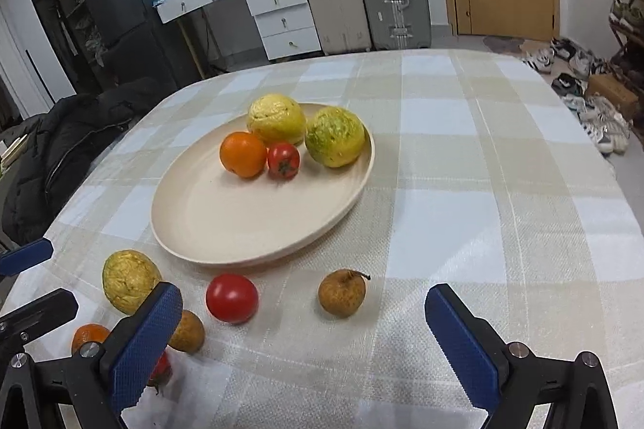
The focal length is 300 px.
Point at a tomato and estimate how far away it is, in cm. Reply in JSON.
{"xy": [232, 294], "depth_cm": 15.6}
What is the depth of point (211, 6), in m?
1.79
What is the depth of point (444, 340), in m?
0.09
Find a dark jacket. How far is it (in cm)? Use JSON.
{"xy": [82, 123], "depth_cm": 63.3}
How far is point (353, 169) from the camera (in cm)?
23.0
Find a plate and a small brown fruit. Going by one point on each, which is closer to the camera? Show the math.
Plate: at (211, 216), depth ≈ 24.1 cm
Small brown fruit: at (342, 290), depth ≈ 14.5 cm
Compare the depths: 14.5 < 24.1
Answer: small brown fruit
